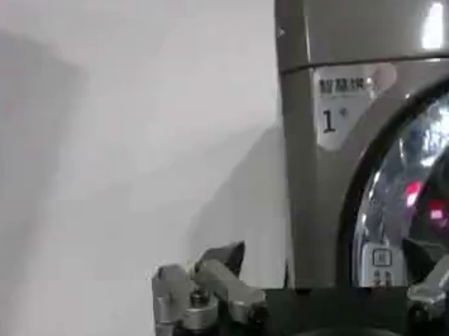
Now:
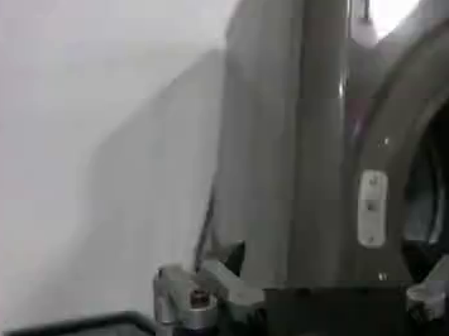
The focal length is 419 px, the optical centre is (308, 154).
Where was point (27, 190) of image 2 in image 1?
[144, 269]
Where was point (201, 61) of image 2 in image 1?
[263, 138]
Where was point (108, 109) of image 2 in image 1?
[195, 193]
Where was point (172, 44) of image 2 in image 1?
[237, 130]
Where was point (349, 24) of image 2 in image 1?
[317, 135]
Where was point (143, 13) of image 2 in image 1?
[211, 109]
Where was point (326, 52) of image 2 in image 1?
[304, 159]
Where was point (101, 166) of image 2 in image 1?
[196, 241]
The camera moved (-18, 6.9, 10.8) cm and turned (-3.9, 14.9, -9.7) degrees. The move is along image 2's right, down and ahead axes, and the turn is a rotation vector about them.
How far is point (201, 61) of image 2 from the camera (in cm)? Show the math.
In image 1: (263, 138)
Lens distortion: small
Without the rotation = (263, 138) rotated by (3.9, -14.9, 9.7) degrees = (153, 90)
Shift in x = 153 - 201 = -48 px
Pixels from centre = 153 - 308 = -155 px
Depth = (focal length * move right - pixels from centre * move ahead) / shift = (419 * (-18) - (-155) * 10.8) / (-48) = (-7542 - (-1674)) / (-48) = -5868 / (-48) = 122.2 cm
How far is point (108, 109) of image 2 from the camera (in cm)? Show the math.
In image 1: (195, 193)
Lens distortion: small
Without the rotation = (195, 193) rotated by (3.9, -14.9, 9.7) degrees = (64, 135)
Shift in x = 64 - 108 = -44 px
Pixels from centre = 64 - 308 = -244 px
Depth = (focal length * move right - pixels from centre * move ahead) / shift = (419 * (-18) - (-244) * 10.8) / (-44) = (-7542 - (-2635.2)) / (-44) = -4906.8 / (-44) = 111.5 cm
